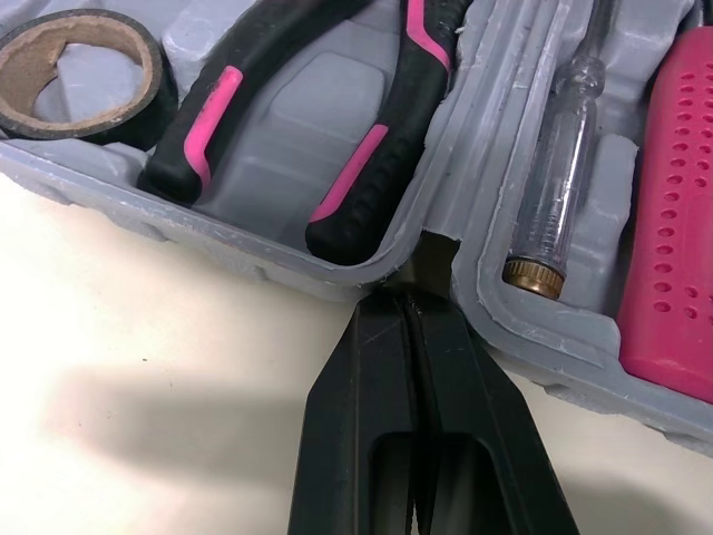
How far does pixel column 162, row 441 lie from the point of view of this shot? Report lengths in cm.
~9.2 cm

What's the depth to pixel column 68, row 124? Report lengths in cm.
~9.9 cm

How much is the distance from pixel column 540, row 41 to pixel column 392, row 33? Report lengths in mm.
~39 mm

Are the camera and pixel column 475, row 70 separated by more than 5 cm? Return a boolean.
true

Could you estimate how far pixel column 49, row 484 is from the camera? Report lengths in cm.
~8.8 cm

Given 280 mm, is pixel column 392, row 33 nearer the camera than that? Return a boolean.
true

